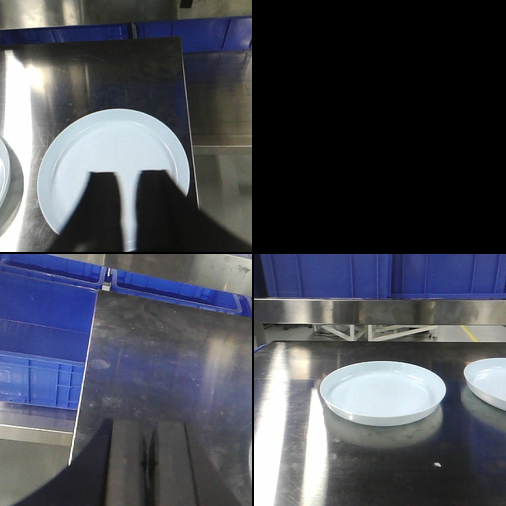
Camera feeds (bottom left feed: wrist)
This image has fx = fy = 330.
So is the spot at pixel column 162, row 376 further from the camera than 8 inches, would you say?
yes

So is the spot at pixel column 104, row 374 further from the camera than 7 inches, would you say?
yes

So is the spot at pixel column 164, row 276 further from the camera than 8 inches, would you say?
yes

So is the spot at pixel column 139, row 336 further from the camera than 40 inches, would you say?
no

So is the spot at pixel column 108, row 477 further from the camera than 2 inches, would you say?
yes

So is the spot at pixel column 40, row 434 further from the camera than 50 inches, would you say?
no

